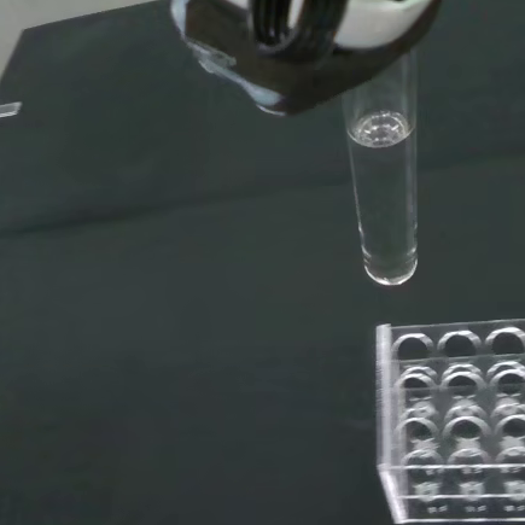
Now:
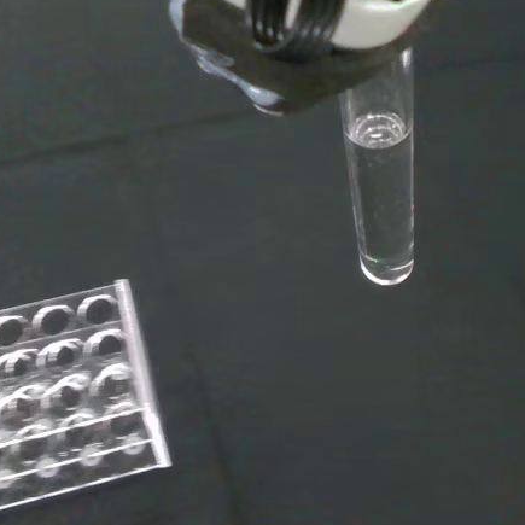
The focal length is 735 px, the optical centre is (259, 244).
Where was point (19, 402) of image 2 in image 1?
out of view
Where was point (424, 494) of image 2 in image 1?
out of view
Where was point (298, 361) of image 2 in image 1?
out of view
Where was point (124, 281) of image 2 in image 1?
out of view
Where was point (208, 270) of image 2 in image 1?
out of view
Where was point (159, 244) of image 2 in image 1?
out of view
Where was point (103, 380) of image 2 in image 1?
out of view
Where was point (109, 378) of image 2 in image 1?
out of view
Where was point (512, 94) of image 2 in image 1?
out of view
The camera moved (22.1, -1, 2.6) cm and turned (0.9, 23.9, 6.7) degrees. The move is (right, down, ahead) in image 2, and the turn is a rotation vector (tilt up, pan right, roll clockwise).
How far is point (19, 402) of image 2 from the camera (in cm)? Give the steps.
In image 1: out of view, so can't triangulate
Estimated depth ≈ 43.5 cm
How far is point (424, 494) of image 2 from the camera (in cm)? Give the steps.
In image 1: out of view, so can't triangulate
Estimated depth ≈ 40.8 cm
